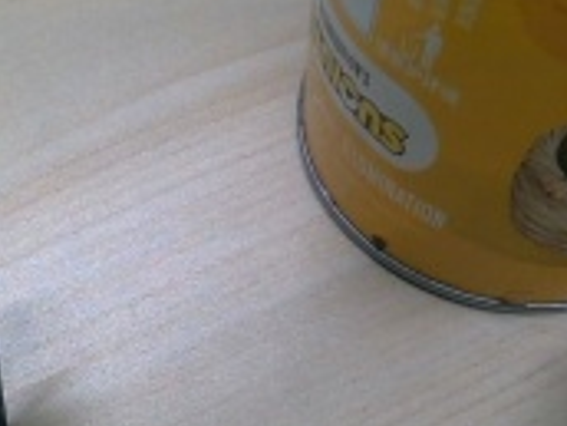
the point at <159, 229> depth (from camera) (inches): 4.6
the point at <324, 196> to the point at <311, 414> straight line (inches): 1.4
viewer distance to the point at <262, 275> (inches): 4.5
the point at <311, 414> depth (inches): 4.0
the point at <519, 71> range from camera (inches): 2.9
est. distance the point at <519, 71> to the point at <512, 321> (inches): 2.0
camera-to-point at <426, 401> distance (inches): 4.1
